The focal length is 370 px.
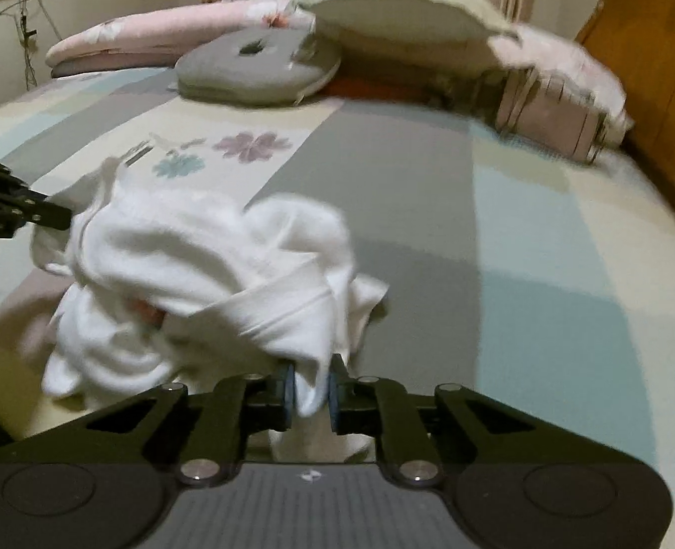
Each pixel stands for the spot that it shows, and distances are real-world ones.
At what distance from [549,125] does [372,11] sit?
38.9 centimetres

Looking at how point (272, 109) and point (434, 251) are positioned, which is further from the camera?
point (272, 109)

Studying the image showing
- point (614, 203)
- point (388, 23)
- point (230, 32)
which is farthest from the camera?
point (230, 32)

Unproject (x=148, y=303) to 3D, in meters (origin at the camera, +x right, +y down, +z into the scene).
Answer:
(-0.089, 0.014, 0.161)

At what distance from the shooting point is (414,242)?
1.149 ft

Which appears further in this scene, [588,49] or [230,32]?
[588,49]

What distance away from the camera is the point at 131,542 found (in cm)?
3.4

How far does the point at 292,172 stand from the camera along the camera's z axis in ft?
1.425

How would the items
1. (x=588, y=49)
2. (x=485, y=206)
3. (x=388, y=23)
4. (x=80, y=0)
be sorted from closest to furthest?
(x=485, y=206) < (x=388, y=23) < (x=588, y=49) < (x=80, y=0)

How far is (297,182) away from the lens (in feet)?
1.365

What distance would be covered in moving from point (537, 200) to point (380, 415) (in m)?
0.469

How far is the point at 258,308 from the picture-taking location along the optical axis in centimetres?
14.8

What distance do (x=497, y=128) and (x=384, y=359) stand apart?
58.1 cm

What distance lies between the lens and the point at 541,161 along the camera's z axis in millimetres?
554

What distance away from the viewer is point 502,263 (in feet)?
1.112

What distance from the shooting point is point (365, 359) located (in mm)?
252

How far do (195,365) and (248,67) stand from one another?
0.610m

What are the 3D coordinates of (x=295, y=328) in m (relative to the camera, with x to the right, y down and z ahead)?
(-0.017, 0.021, 0.146)

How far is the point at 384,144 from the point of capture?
51.5 cm

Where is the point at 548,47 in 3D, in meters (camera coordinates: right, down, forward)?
(0.518, -0.542, 0.665)

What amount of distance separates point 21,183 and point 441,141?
21.82 inches

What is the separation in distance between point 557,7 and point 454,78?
6.294 feet

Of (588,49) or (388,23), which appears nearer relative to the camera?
(388,23)
